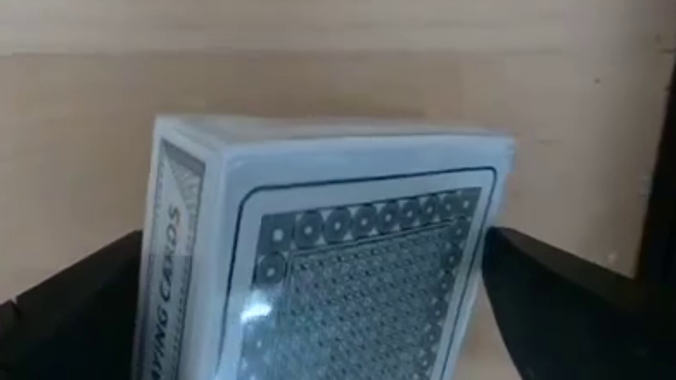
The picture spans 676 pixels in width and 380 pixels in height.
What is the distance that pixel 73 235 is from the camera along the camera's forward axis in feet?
0.368

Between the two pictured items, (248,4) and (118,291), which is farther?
(248,4)

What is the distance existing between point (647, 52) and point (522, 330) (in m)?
0.065

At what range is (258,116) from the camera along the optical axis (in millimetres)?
111

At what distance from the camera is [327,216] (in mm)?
83

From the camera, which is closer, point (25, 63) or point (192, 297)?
point (192, 297)

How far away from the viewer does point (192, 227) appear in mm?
76

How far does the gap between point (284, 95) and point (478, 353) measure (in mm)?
77

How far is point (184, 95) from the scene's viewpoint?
10.7 cm

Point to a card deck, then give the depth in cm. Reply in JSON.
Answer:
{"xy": [324, 272], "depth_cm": 8.8}

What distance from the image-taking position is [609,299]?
79mm

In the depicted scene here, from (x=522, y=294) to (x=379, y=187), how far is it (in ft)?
0.098

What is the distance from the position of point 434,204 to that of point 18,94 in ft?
0.265

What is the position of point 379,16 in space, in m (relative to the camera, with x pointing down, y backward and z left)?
(-0.034, -0.109, -0.008)

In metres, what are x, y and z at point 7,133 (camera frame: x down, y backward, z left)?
(-0.011, -0.103, 0.065)

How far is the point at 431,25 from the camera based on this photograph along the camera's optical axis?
11.1 cm

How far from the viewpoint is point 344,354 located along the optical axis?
3.83 inches

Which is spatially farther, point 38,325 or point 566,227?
point 566,227
